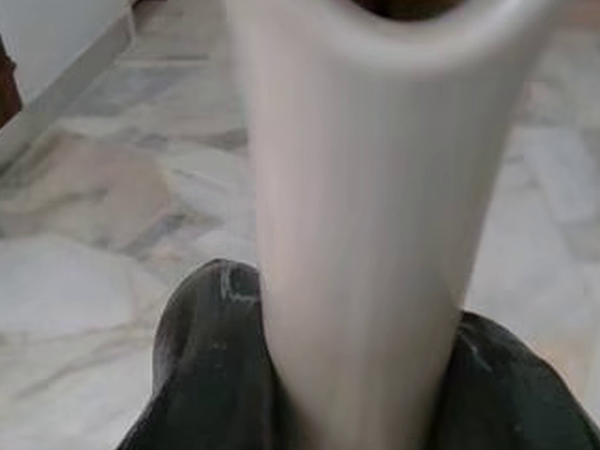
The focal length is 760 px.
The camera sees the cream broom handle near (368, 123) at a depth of 60mm.
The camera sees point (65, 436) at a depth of 1002mm.
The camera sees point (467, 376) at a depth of 82mm.
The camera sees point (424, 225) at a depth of 65mm.
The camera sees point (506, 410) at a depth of 73mm.
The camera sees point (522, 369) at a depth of 81mm.
